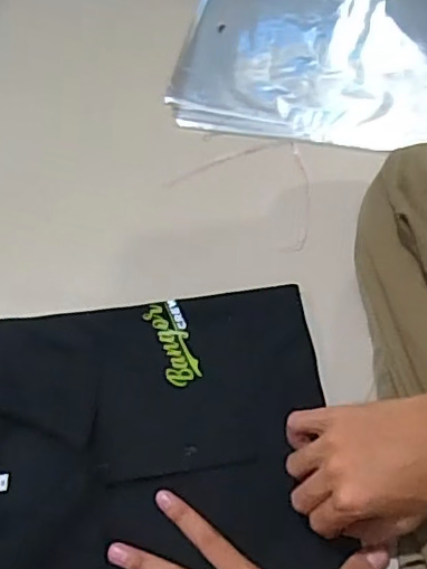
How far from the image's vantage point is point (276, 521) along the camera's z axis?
1.666 feet

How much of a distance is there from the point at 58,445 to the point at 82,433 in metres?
0.020

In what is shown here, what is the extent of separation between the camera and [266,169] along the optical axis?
67.0cm

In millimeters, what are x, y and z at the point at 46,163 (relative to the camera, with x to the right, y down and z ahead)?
(-181, -131, 713)

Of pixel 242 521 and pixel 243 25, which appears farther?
pixel 243 25

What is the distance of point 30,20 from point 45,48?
40 millimetres

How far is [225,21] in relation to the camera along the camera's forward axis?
77.5cm

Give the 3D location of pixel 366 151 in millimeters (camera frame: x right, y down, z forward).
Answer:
(162, -141, 691)

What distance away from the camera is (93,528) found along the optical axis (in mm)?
503

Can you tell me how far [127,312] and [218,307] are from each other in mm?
82

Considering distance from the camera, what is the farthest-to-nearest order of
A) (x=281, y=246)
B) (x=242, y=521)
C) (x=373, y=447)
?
(x=281, y=246) → (x=242, y=521) → (x=373, y=447)

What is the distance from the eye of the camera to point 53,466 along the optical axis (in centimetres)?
52.2

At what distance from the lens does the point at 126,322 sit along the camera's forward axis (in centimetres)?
58.9

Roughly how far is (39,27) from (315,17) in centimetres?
33.6

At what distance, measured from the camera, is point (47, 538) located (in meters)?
0.500

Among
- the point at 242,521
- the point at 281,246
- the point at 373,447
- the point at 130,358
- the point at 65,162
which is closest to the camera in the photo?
the point at 373,447

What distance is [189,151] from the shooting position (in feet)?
2.292

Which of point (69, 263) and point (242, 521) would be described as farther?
point (69, 263)

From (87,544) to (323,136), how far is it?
458 millimetres

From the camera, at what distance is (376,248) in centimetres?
55.2

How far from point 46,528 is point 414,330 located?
323 mm

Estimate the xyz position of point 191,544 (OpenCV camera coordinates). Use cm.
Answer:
(-1.6, 19.5, 49.5)

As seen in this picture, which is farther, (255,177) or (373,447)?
(255,177)
